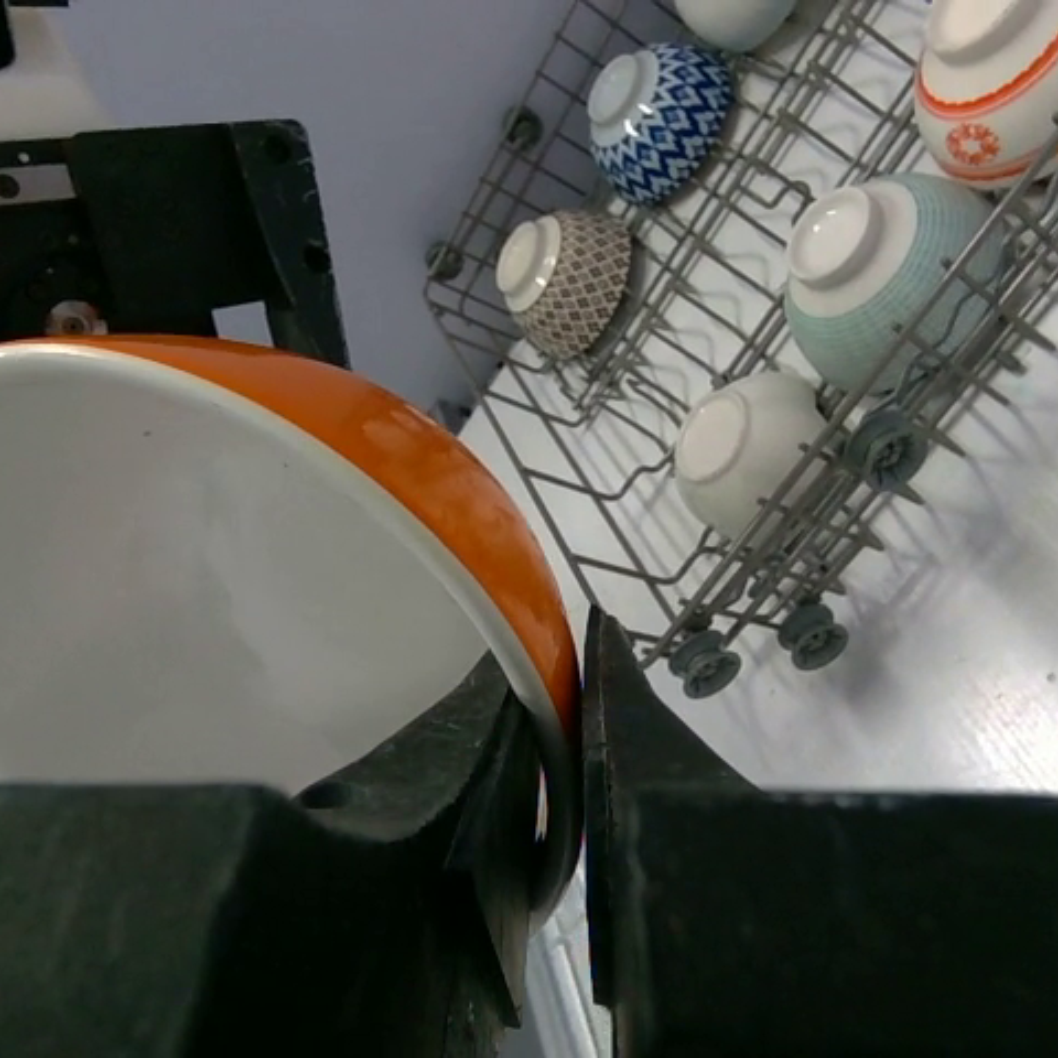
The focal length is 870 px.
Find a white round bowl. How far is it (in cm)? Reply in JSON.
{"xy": [743, 435], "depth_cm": 44.5}
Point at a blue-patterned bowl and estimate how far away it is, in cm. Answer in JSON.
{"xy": [660, 100], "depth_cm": 57.7}
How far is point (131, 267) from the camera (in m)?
0.23
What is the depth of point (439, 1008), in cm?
6.2
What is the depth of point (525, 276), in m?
0.63
